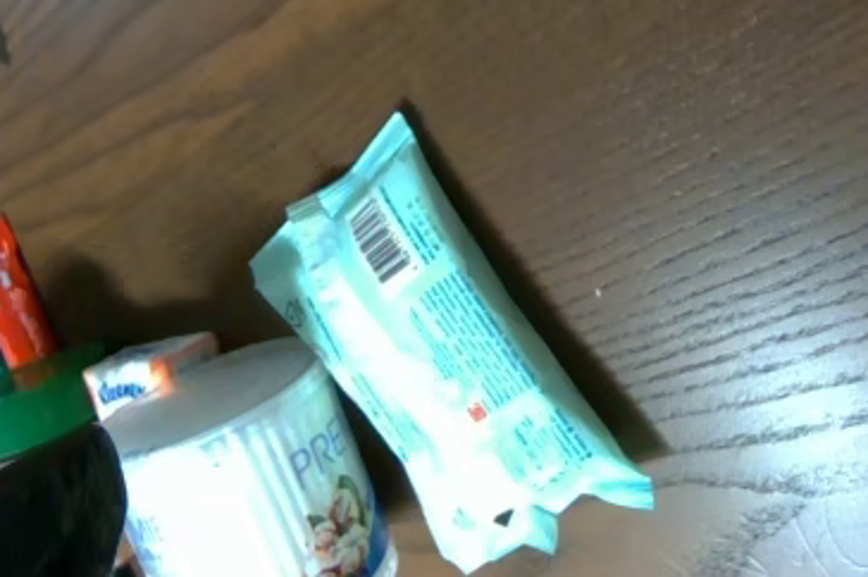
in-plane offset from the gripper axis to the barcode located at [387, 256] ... 3.4 centimeters to the left; 3.8 centimeters down
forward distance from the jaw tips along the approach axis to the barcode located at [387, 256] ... 13.2 centimeters
